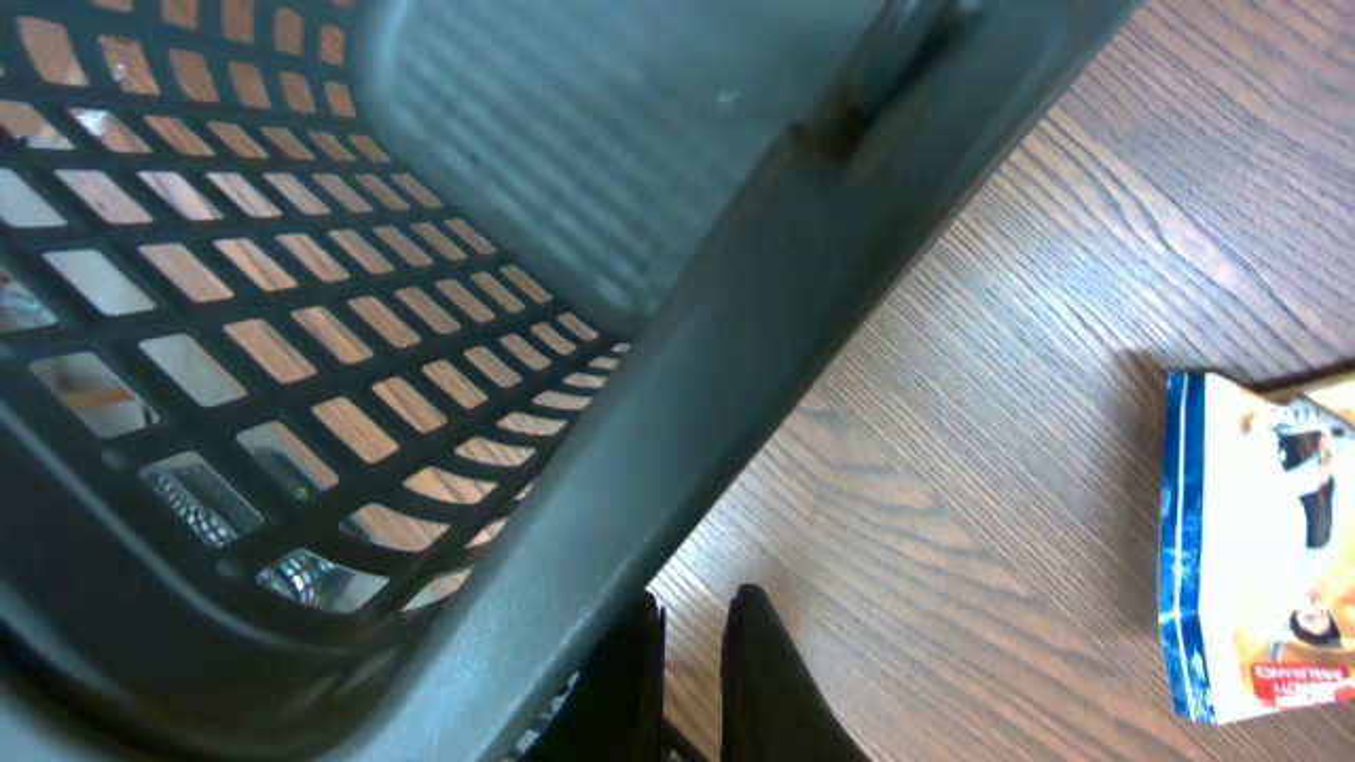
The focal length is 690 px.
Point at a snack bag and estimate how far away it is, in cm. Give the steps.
Position in the image: (1258, 477)
Endpoints: (1256, 394), (1256, 714)
Apparent span = 714 - 394 = 320 px
True span ≈ 12.1 cm
Distance = focal length · true span / apparent span = 690 · 12.1 / 320 = 26.1 cm
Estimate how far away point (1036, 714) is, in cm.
34.1
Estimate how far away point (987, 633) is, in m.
0.340
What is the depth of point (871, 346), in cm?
33.0
